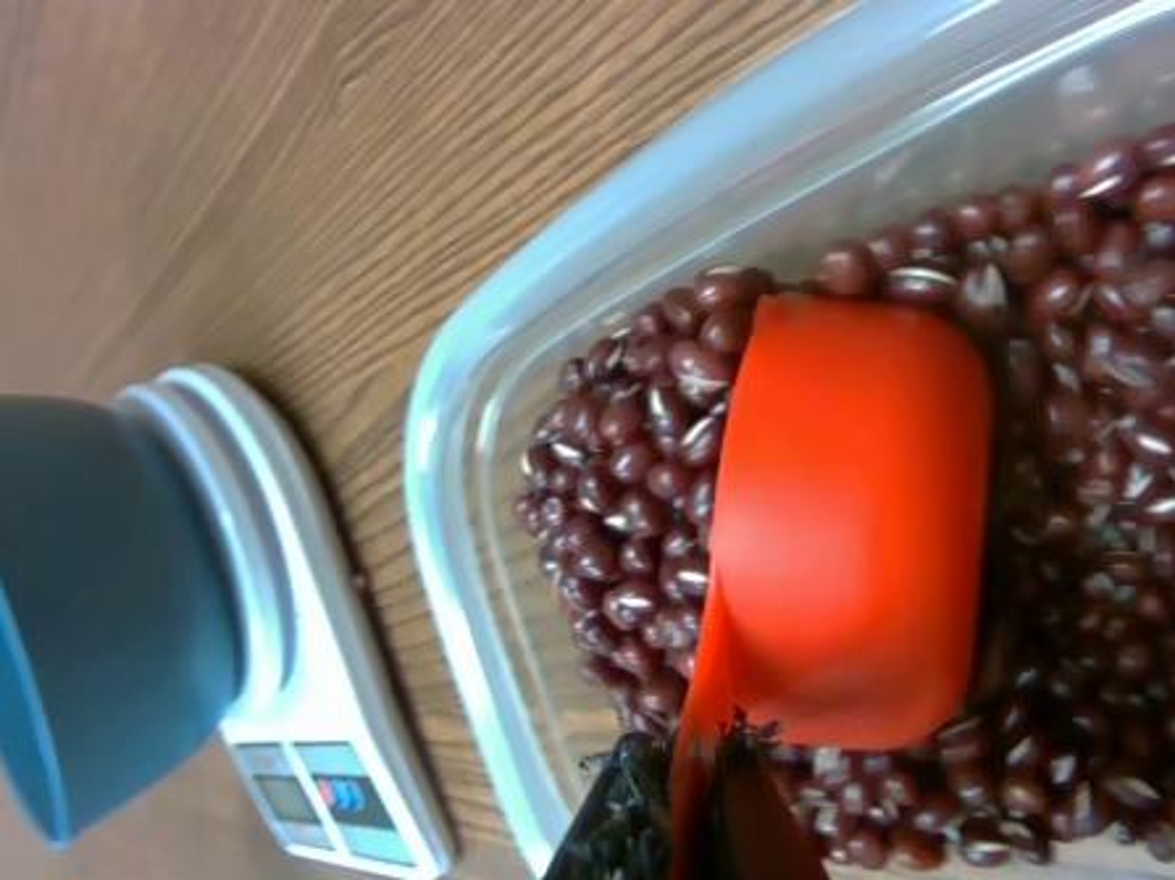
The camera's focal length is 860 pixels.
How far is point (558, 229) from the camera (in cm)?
10.3
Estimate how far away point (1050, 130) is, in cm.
9.2
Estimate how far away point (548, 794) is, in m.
0.14
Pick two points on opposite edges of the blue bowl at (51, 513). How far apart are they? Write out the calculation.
Actual span ≈ 13.9 cm
Opposite edges: (6, 398), (157, 782)
Span in the image = √((157 - 6)² + (782 - 398)²) = 413 px
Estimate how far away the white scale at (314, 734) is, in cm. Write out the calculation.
Actual span ≈ 21.6 cm
Opposite edges: (179, 367), (369, 871)
Span in the image = √((369 - 179)² + (871 - 367)²) = 539 px
Depth = focal length · actual span / span in the image = 860 · 21.6 / 539 = 34.5 cm
